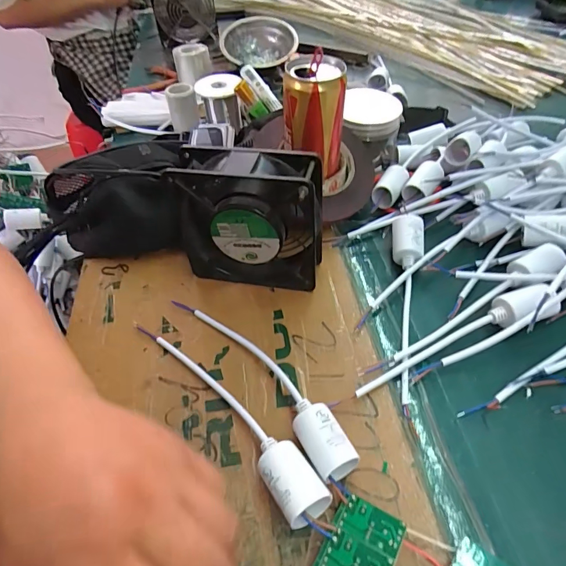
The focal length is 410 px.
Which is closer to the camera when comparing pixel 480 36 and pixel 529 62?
pixel 529 62

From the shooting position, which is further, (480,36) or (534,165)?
(480,36)

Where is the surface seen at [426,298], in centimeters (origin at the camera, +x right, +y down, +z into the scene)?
(12.9, 1.4, 36.6)

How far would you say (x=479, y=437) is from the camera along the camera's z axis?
0.283 metres

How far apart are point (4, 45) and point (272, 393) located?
125.2cm

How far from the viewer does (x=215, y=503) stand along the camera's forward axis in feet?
0.645

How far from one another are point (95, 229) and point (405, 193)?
33.4cm

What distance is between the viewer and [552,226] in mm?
370

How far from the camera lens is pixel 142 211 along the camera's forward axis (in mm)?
398

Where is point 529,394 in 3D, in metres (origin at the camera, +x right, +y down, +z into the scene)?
(0.181, 0.082, 0.299)

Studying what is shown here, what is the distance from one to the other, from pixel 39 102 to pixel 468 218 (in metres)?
1.309

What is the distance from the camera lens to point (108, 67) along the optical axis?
1.085 meters

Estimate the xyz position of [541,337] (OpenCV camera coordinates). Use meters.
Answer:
(0.209, 0.044, 0.328)

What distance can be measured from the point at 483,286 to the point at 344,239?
0.446 feet

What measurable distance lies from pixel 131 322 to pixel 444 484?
0.276 m

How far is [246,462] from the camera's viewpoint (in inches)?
11.02

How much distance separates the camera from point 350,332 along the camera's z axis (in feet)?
1.127

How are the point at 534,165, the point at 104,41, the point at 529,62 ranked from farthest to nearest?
the point at 104,41 > the point at 529,62 > the point at 534,165

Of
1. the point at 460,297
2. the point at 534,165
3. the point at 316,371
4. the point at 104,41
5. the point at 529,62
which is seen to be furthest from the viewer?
the point at 104,41

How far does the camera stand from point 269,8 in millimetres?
1003

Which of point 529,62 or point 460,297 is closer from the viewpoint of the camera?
point 460,297

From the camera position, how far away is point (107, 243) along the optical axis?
1.438 feet

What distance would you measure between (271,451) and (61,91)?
1.283 metres
